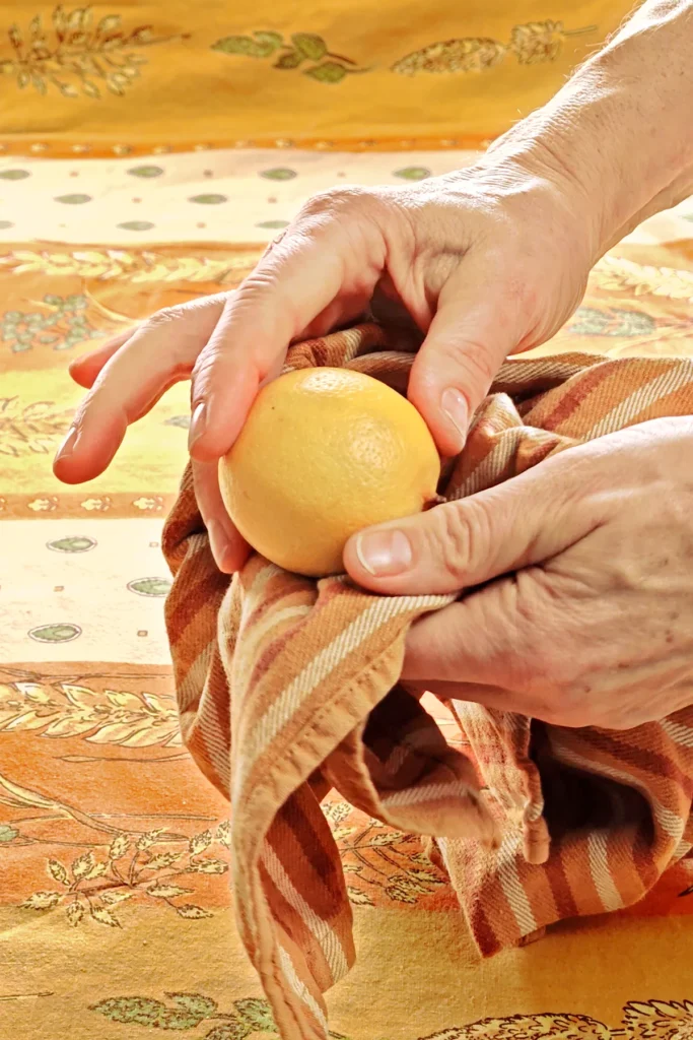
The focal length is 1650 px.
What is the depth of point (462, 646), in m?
0.485
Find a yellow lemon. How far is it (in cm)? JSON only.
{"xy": [326, 466], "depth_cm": 47.4}
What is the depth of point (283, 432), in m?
0.480
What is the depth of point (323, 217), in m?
0.553
